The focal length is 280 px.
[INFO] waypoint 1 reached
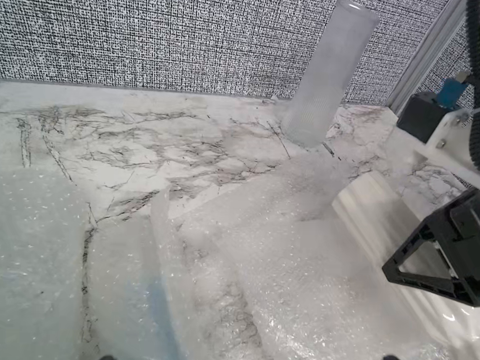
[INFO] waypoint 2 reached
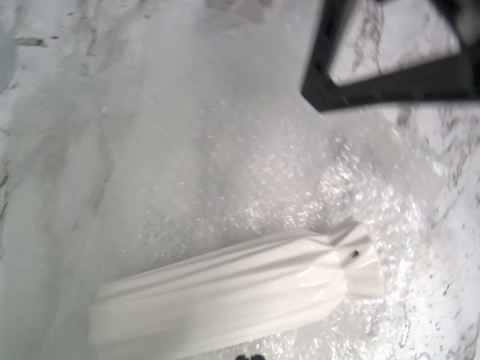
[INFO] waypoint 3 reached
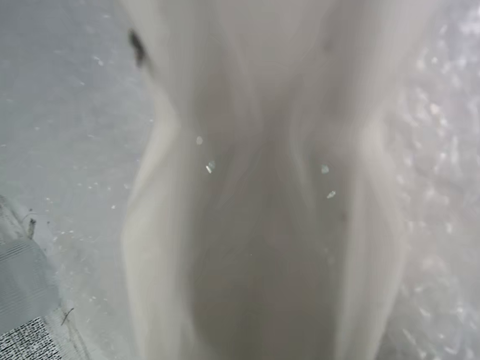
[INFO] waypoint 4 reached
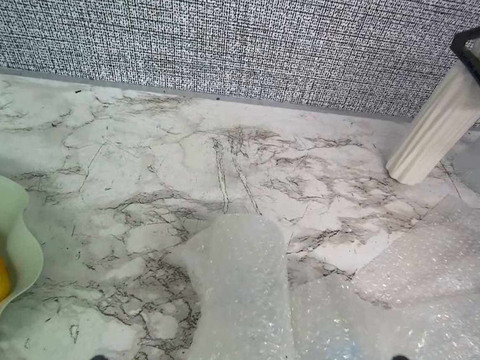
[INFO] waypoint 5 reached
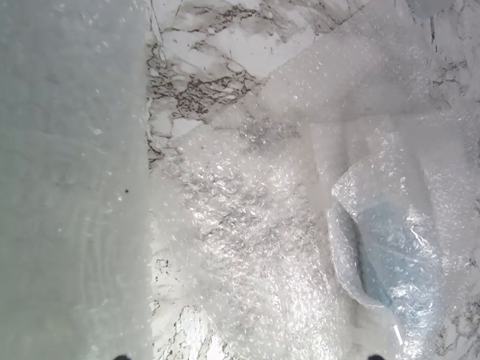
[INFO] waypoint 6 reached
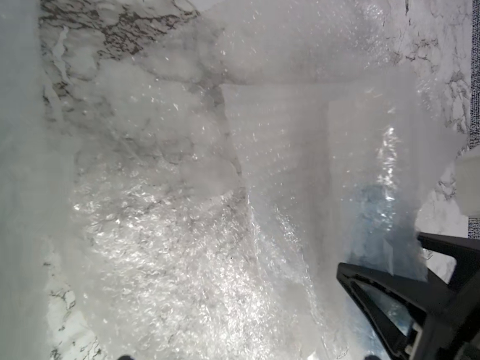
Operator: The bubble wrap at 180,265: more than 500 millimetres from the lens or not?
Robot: No
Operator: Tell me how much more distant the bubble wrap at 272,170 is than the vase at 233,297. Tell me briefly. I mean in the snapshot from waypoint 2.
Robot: About 69 millimetres.
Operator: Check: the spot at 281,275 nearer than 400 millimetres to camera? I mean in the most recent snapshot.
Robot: Yes
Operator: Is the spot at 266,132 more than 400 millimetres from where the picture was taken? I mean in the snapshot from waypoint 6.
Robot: No
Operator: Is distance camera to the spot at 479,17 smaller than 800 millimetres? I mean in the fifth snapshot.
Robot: Yes
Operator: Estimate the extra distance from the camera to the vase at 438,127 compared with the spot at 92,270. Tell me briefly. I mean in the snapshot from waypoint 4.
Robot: Close to 65 millimetres.
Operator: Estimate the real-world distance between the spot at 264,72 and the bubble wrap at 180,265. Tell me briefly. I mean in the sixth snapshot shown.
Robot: Roughly 158 millimetres in a straight line.
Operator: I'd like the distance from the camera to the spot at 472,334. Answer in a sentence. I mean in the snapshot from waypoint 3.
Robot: Its depth is about 82 millimetres.
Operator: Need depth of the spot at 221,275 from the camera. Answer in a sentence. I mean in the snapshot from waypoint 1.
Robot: I'd say 301 millimetres.
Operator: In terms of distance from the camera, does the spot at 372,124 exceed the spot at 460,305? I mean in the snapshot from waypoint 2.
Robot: Yes
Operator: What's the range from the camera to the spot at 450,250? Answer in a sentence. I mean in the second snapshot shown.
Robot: It's 206 millimetres away.
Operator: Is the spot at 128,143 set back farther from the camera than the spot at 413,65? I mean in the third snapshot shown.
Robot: Yes
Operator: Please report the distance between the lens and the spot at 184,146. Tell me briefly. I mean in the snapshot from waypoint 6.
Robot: Looks like 194 millimetres.
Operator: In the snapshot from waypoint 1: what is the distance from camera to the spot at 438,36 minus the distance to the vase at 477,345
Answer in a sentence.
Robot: The spot at 438,36 is 471 millimetres farther back.
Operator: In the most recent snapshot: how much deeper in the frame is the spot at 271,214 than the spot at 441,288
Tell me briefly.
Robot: Roughly 90 millimetres farther from the camera.
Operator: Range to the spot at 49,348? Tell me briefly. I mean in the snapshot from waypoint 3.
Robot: Close to 399 millimetres.
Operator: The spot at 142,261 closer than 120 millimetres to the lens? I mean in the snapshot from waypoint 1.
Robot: No
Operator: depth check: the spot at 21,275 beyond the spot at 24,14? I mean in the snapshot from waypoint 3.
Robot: Yes
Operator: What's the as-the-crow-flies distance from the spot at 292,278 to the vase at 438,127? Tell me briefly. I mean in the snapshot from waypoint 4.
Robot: ~250 millimetres
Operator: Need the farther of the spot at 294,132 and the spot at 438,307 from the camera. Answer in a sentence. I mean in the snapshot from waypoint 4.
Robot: That's the spot at 294,132.
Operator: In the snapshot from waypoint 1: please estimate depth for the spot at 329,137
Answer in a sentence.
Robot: I'd estimate 557 millimetres.
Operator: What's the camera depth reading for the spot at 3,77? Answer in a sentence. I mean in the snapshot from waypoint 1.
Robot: The camera is 455 millimetres from the spot at 3,77.
